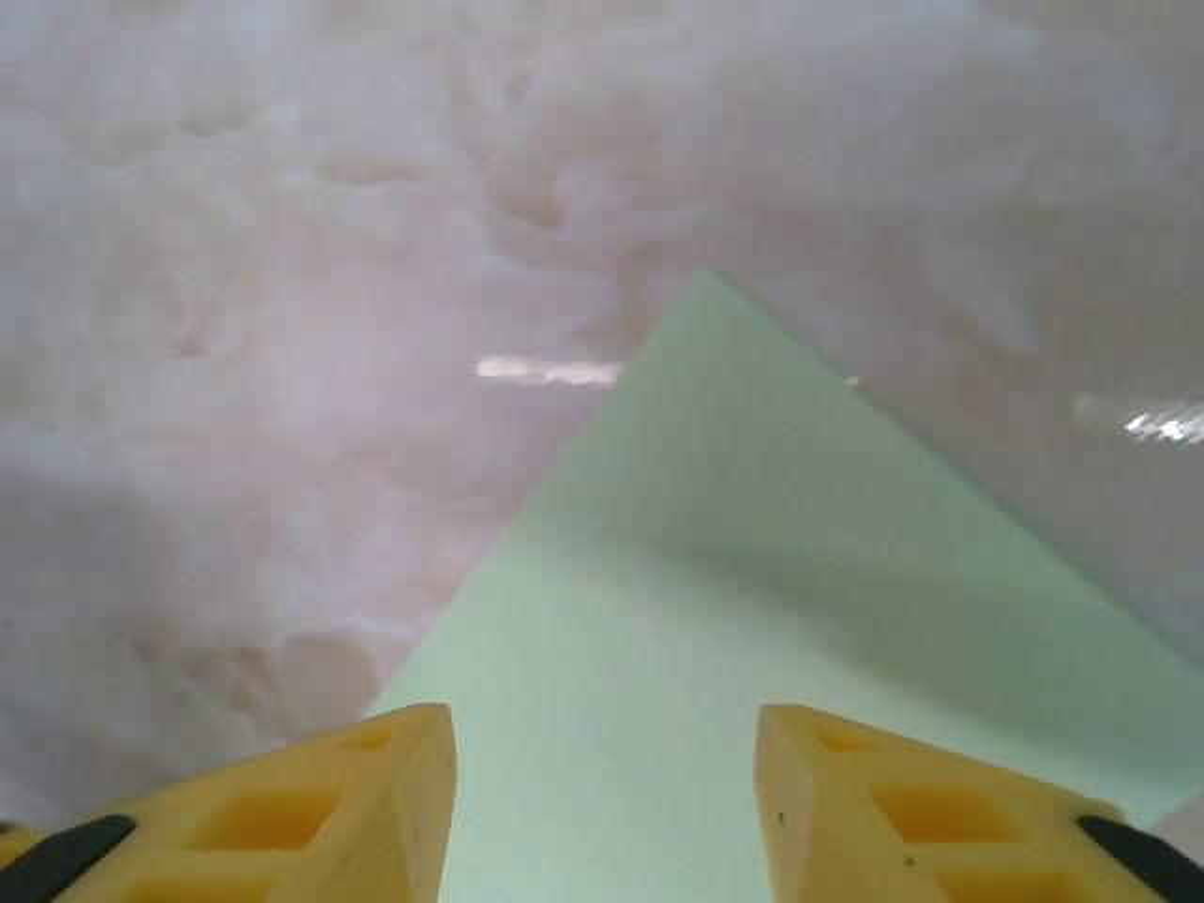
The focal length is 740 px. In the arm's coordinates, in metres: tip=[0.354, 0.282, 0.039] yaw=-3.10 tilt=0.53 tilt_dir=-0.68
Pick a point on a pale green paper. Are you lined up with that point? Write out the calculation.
Pale green paper: pixel (742, 544)
Going straight down, the gripper lands at: (680, 655)
Offset right in the image ≈ 0.010 m
Offset up in the image ≈ 0.020 m
Image right, in the arm's axes = (cos(yaw), sin(yaw)) = (cos(-3.10), sin(-3.10)) = (-0.999, -0.042)
Image up, in the arm's axes = (-sin(yaw), cos(yaw)) = (0.042, -0.999)
Move = offset right × image right + offset up × image up = 0.010 × (-0.999, -0.042) + 0.020 × (0.042, -0.999) = (-0.009, -0.020) m
New position = tip + move = (0.354, 0.282) + (-0.009, -0.020) = (0.345, 0.262) m
Length of the move = √((-0.009)² + (-0.020)²) = 0.022 m
Lined up (within 0.02 m)? 0.022 ≥ 0.02, so no
